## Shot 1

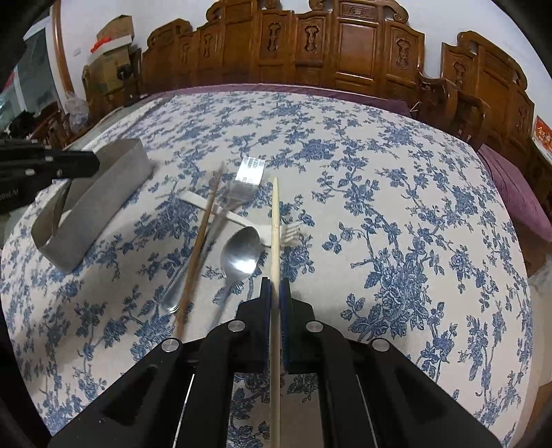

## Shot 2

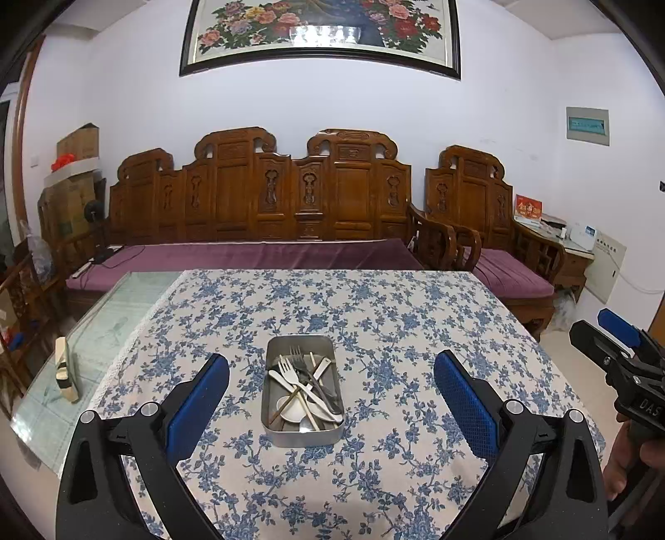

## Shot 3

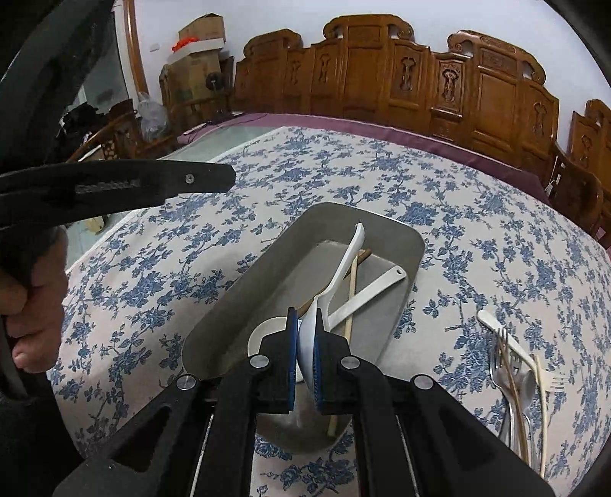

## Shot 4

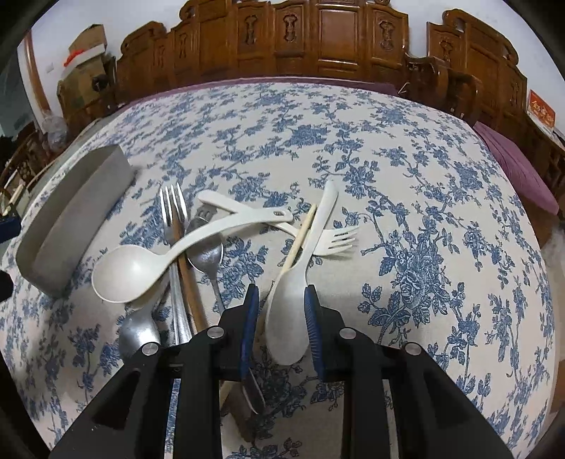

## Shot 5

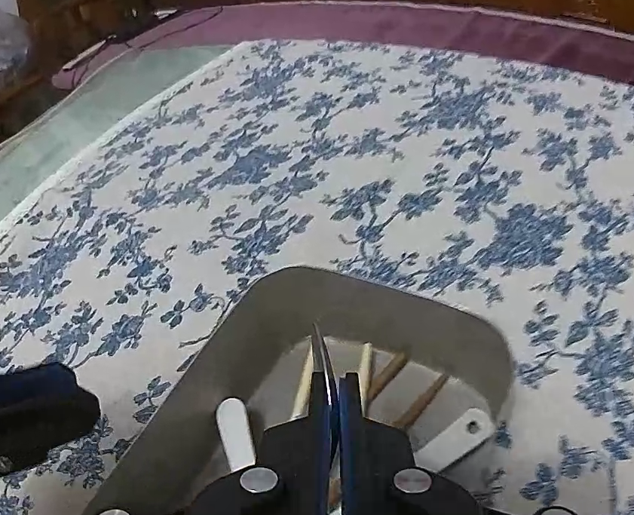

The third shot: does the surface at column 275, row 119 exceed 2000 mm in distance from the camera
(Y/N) N
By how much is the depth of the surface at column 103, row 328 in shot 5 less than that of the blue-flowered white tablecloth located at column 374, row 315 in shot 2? 351 mm
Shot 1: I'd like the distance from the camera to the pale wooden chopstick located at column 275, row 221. 159 mm
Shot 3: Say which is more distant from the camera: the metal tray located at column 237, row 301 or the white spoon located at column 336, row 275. the metal tray
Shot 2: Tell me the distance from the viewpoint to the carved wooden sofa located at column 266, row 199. 1381 mm
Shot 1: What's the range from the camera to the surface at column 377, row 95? 812 mm
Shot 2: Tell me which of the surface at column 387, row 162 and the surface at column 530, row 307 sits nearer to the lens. the surface at column 530, row 307
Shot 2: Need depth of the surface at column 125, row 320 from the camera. 544 mm
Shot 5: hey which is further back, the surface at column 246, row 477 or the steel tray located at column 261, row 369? the steel tray located at column 261, row 369
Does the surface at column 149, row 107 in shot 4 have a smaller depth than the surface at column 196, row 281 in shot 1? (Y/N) N
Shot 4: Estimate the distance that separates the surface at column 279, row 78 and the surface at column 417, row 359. 1151 mm
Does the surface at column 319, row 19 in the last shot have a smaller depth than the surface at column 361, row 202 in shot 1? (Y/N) N
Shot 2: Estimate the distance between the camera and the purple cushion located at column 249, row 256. 1216 mm
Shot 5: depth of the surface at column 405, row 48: 518 mm
